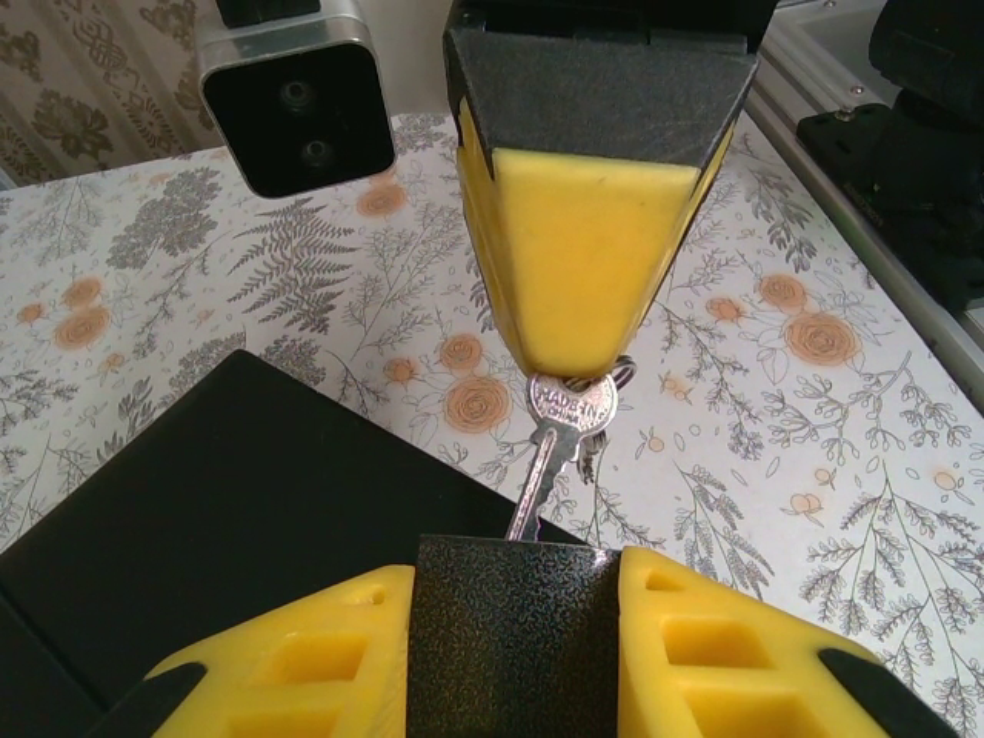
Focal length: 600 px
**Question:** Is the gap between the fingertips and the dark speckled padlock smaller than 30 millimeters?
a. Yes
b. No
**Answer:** a

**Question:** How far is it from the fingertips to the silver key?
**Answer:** 25 millimeters

